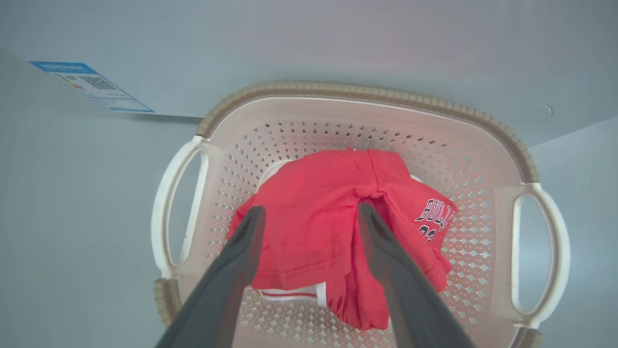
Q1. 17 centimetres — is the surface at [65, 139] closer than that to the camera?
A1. no

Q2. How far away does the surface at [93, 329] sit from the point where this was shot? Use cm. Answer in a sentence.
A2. The scene depth at the surface at [93, 329] is 25.6 centimetres.

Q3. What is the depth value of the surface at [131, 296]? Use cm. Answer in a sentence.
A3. From the lens, the surface at [131, 296] is about 26.5 centimetres away.

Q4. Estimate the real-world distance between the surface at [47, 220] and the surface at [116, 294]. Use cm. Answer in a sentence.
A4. Measured point to point, the surface at [47, 220] and the surface at [116, 294] are 11.6 centimetres apart.

